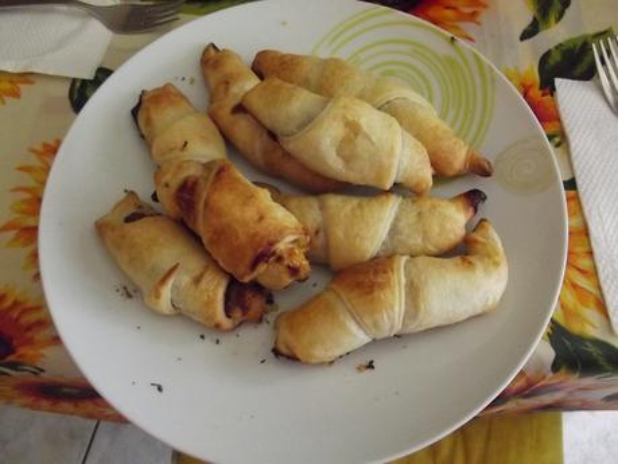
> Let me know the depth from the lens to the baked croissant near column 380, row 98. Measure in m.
0.452 metres
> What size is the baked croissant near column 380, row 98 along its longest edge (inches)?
5.0 inches
